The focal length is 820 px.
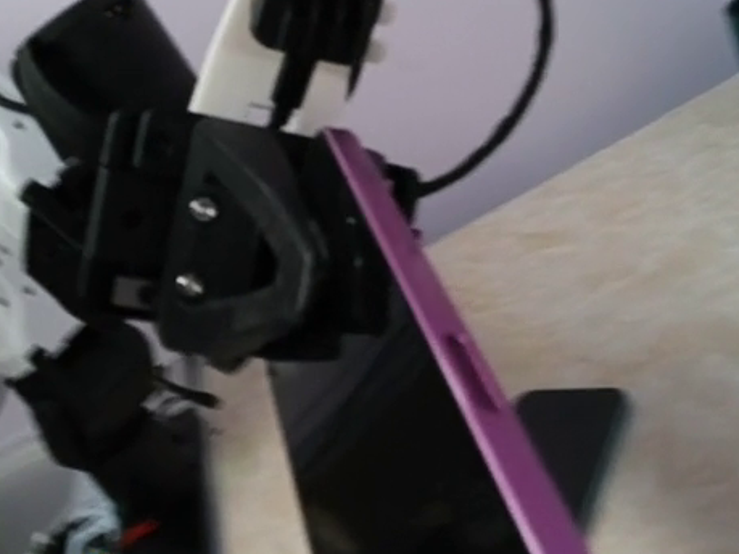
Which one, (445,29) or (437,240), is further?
(437,240)

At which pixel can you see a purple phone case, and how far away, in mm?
(483, 393), 109 mm

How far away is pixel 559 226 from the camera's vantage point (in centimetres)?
66.0

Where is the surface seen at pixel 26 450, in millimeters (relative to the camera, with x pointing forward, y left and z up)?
(732, 323, -167)

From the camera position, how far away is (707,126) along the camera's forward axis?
0.69 m

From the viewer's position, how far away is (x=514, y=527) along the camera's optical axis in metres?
0.10

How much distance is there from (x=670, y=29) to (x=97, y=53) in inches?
25.46

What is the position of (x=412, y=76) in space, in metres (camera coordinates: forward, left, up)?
(0.731, -0.040, 0.181)

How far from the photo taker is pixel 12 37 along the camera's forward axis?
24.62 inches

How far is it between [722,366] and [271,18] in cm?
33.9

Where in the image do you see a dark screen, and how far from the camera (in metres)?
(435, 500), 0.118 metres

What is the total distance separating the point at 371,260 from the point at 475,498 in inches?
2.35

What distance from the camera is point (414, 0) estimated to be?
70.7 centimetres

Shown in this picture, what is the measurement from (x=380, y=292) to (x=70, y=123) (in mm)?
174

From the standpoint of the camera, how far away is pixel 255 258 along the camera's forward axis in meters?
0.22

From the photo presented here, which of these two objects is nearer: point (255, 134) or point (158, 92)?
point (255, 134)

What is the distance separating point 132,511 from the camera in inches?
21.29

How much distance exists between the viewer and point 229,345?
0.20m

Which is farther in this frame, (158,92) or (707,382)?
(707,382)
